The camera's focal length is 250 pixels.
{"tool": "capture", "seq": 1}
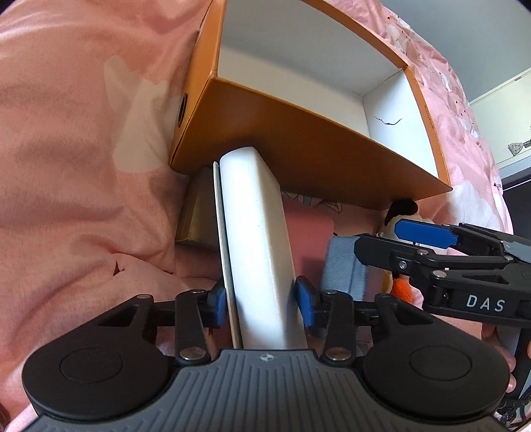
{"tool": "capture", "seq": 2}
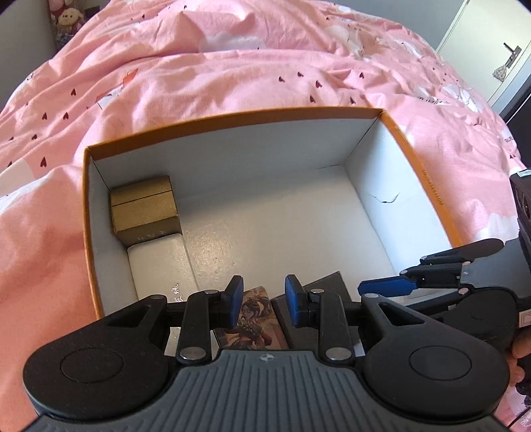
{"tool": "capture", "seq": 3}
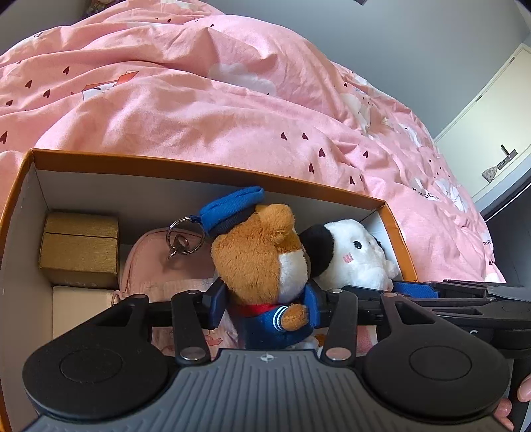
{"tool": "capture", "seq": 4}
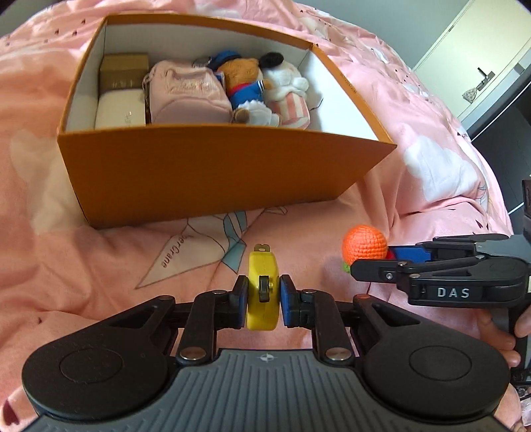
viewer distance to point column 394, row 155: 321 mm
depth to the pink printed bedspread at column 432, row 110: 432 mm
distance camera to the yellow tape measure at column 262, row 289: 131 mm
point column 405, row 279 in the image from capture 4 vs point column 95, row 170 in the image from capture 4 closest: point column 95, row 170 in the image from capture 4
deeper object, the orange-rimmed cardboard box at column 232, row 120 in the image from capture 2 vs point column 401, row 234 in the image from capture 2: point column 401, row 234 in the image from capture 2
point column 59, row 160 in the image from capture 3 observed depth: 98 mm
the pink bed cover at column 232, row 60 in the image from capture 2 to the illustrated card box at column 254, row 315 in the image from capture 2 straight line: 439 mm
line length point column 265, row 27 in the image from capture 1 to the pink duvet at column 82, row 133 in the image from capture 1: 261 mm
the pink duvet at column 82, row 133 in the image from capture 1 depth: 110 mm
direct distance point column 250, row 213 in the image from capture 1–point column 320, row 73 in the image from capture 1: 316 mm
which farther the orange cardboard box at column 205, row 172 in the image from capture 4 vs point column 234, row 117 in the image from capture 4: point column 234, row 117 in the image from capture 4
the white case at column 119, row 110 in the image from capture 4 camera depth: 208 mm
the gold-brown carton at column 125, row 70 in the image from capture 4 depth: 202 mm
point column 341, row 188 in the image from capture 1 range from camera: 242 mm
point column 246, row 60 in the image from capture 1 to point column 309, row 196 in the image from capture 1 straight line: 197 mm
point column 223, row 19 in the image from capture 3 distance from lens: 429 mm
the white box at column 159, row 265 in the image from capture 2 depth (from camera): 205 mm
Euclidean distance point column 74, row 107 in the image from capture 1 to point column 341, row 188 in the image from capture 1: 238 mm
